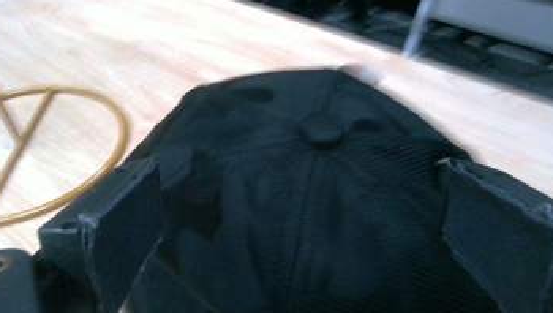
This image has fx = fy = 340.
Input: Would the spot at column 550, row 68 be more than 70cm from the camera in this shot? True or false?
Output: true
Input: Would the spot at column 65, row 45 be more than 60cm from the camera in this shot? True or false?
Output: false
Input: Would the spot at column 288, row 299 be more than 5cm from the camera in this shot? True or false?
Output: true
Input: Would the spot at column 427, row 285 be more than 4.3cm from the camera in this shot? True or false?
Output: true
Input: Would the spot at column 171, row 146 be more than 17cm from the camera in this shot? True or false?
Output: false
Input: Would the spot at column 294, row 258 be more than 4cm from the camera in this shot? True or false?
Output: true
